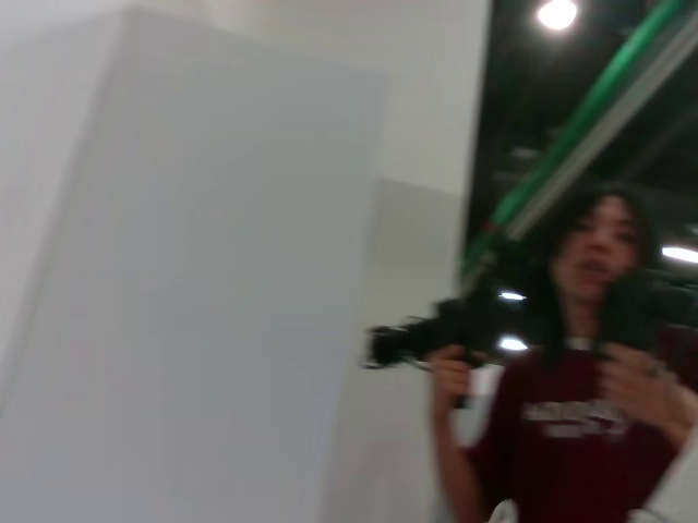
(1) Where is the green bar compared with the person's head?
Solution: The green bar runs diagonally above and to the left of the person's head.
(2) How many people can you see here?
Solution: Just one
(3) farther from camera: the spot at (350, 416) than the person at (577, 393)?
Solution: Yes.
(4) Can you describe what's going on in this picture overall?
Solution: It's a blurry, tilted view with plain pale panels filling the left and middle. On the right, someone with long dark hair and a dark red printed T-shirt is holding up a dark device. Behind them is a dark area with bright lights and a green diagonal bar.
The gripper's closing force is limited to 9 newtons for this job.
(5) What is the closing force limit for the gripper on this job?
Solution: 9 newtons
(6) Which has the larger distance to the camera, the spot at (372, 161) or the spot at (209, 350)?
Solution: The spot at (372, 161).
